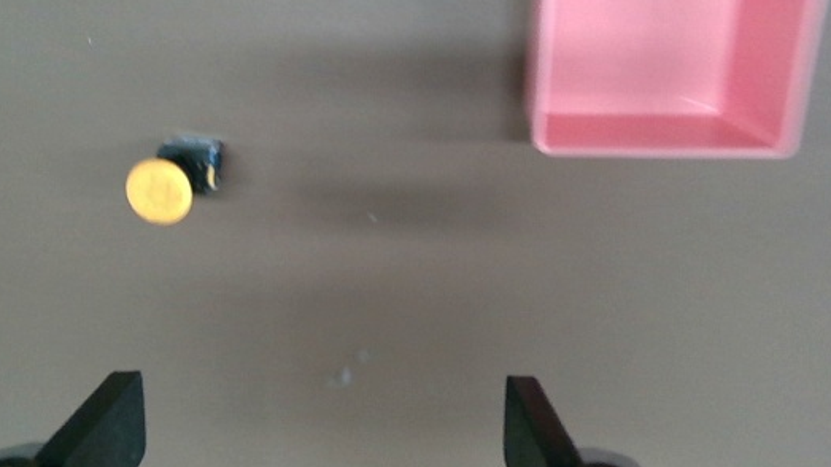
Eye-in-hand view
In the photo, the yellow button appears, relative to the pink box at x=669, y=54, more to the left.
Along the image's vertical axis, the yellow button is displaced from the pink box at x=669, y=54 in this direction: down.
